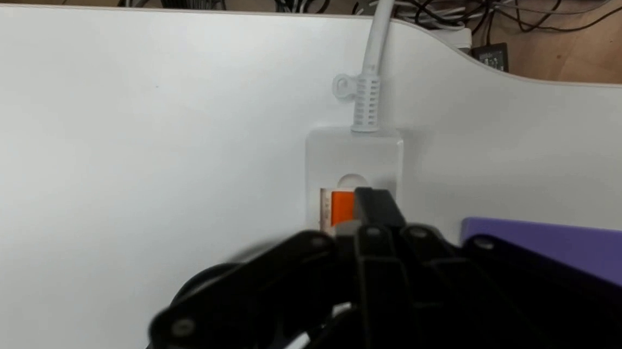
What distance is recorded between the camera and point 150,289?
28.1 centimetres

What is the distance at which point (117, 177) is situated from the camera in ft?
0.86

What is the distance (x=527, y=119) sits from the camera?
22.9 centimetres

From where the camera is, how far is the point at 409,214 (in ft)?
0.82

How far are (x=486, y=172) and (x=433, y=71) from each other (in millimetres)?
68

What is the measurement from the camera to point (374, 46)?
215 mm

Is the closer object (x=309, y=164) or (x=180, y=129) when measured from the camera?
(x=309, y=164)

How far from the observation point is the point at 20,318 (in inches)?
11.77

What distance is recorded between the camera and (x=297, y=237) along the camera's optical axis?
0.401 ft

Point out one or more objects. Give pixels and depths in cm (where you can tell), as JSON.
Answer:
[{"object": "orange switch", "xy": [341, 208], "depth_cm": 21.4}, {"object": "white cord", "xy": [379, 34]}]

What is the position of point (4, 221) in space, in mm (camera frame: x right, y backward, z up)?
(-217, -279, -33)

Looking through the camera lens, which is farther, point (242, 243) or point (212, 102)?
point (242, 243)

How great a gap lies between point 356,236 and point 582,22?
1053mm

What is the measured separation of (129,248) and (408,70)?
21.7 cm

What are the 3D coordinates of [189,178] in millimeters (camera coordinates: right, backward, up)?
(-79, -257, -2)

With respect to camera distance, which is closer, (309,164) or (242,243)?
(309,164)

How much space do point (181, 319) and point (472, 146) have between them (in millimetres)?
199

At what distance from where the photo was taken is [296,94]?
23.7cm
